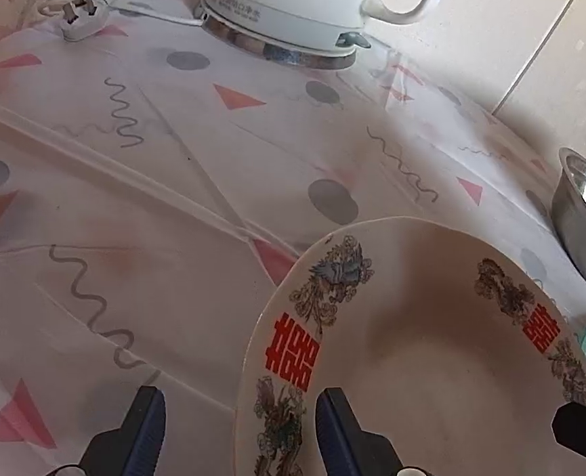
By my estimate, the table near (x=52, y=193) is 0.17 m from the camera.
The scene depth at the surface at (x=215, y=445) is 0.13 m.
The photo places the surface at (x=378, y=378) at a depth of 0.16 m.
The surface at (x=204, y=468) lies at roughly 0.12 m from the camera.
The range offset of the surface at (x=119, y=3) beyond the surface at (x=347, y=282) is 0.15 m.
